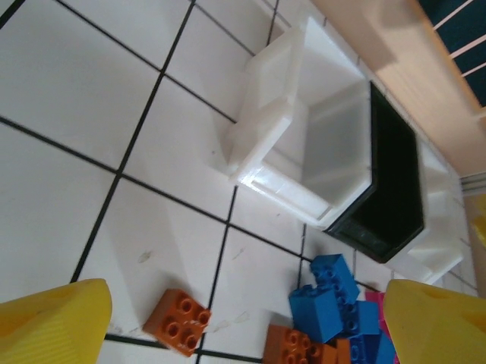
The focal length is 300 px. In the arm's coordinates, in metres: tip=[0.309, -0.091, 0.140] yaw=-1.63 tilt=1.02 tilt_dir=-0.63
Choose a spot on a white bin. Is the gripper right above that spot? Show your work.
White bin: pixel (304, 144)
Where the gripper would land: (105, 290)
Error right in the image ~ 0.202 m
Error up in the image ~ 0.165 m
Image right, in the arm's axes = (cos(yaw), sin(yaw)) = (cos(-1.63), sin(-1.63)) = (-0.059, -0.998)
Image up, in the arm's axes = (-sin(yaw), cos(yaw)) = (0.998, -0.059)
Move = error right * image right + error up * image up = 0.202 * (-0.059, -0.998) + 0.165 * (0.998, -0.059) = (0.153, -0.211) m
Target = tip + move = (0.309, -0.091) + (0.153, -0.211) = (0.462, -0.302) m
Length of the move = sqrt(0.153**2 + (-0.211)**2) = 0.261 m
Lined up (within 0.02 m)? 0.261 >= 0.02, so no
